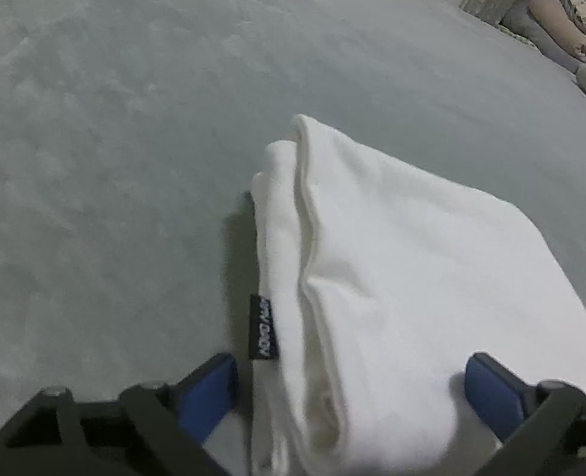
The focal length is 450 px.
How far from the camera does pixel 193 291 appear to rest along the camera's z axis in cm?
17.4

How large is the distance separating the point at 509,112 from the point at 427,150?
11.63 inches

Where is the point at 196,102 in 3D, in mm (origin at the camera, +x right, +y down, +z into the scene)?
(-63, -86, 271)

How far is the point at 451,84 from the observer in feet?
1.742

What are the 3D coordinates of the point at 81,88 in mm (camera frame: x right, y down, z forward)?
(-129, -89, 236)

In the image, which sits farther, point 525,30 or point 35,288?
point 525,30

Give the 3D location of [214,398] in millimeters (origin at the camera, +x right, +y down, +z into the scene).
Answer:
(-24, 46, 124)

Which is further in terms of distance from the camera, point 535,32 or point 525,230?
point 535,32

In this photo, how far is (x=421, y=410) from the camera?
4.88 inches

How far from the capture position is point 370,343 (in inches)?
5.26

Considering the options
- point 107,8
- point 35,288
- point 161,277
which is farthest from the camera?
point 107,8

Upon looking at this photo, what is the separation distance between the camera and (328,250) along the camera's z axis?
15.2 cm

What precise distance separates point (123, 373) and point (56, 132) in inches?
5.28

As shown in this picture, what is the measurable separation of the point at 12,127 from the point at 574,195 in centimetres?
52.6

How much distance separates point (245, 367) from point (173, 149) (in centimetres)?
12.7

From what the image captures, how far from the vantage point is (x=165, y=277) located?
17.4 cm

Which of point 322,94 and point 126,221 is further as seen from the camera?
point 322,94

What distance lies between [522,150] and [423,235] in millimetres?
364

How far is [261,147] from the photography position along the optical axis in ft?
0.861

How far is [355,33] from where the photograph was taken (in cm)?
52.8

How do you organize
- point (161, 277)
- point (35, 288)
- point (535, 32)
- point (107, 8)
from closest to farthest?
1. point (35, 288)
2. point (161, 277)
3. point (107, 8)
4. point (535, 32)

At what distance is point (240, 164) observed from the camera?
24.3 cm

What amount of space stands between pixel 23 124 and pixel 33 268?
0.309ft
